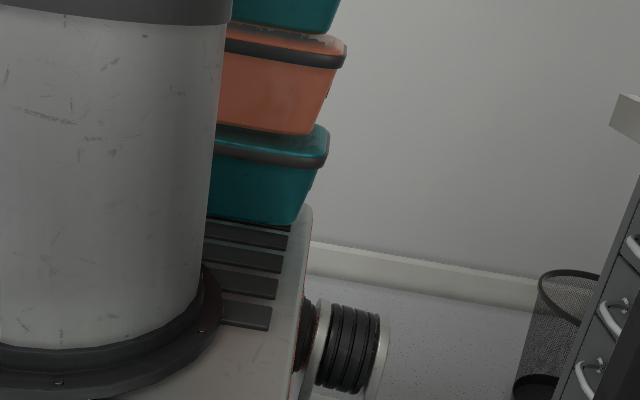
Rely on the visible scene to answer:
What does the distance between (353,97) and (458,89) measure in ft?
0.849

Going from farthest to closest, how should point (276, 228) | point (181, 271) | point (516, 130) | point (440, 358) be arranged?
point (516, 130), point (440, 358), point (276, 228), point (181, 271)

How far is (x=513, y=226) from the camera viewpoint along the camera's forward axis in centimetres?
158.7

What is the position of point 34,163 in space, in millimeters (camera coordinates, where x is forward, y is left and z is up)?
(285, 137, 18)

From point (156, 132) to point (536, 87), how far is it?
132.3 cm

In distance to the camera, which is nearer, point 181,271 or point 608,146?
point 181,271

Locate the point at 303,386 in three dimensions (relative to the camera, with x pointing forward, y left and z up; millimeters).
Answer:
(536, 15, -169)

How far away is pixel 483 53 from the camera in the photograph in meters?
1.428

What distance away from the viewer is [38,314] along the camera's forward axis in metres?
0.316

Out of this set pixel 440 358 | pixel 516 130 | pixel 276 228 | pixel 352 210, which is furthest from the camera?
pixel 352 210

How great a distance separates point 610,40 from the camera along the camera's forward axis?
1.404m

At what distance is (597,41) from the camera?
140.6 cm

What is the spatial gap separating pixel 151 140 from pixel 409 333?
4.105ft

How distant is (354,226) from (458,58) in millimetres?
509

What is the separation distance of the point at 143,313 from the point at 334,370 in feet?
0.795

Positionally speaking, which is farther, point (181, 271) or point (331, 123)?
point (331, 123)

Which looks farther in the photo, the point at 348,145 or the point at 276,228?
the point at 348,145

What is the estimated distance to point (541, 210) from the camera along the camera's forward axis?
156.7 centimetres

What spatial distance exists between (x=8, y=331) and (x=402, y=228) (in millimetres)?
1342

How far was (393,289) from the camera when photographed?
1.654 m

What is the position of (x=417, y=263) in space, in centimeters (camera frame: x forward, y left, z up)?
(162.6, -26.7, -17.4)

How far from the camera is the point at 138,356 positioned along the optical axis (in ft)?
1.144

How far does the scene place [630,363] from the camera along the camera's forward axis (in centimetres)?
44.1
